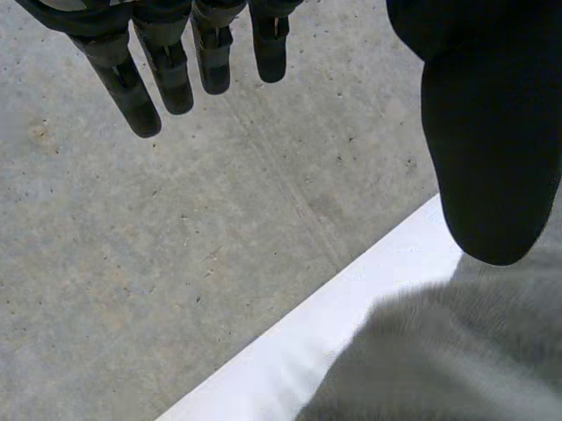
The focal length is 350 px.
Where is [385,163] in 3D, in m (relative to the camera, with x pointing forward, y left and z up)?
(0.591, -0.177, 0.086)

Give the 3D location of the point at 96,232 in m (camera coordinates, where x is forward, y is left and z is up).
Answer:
(0.461, 0.250, -0.026)

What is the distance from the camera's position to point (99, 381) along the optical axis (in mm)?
454

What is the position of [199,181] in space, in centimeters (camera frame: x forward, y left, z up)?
(50.3, 12.0, 4.7)

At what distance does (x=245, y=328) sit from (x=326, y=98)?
15.19 inches

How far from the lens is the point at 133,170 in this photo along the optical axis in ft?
1.570

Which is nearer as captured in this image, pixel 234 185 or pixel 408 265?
pixel 408 265

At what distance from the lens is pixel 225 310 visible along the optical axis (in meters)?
0.504

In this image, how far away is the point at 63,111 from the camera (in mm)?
457

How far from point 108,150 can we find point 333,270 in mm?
377

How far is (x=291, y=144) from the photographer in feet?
1.790

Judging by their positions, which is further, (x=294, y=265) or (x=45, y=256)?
(x=294, y=265)

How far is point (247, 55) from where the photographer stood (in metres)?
0.532

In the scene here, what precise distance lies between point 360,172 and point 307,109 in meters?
0.136

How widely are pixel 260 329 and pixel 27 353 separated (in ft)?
0.990

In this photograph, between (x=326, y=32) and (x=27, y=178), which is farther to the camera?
(x=326, y=32)

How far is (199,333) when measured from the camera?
1.616 ft

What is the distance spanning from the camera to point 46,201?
44.7 cm

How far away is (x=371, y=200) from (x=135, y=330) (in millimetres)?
410

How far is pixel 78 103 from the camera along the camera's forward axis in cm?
46.3

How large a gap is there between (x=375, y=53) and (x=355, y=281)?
0.396 meters
